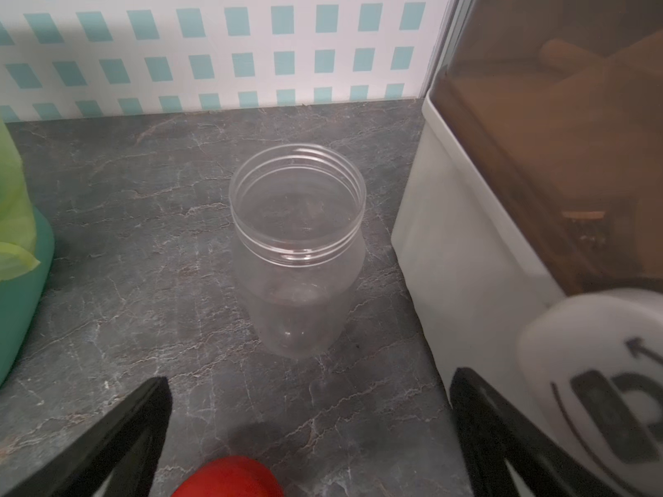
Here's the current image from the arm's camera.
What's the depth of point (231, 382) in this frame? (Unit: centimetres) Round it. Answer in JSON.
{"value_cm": 19}
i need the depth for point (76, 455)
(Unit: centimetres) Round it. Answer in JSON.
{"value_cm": 6}
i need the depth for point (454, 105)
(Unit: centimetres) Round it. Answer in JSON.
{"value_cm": 14}
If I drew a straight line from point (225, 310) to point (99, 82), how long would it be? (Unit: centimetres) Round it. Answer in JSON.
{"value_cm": 40}
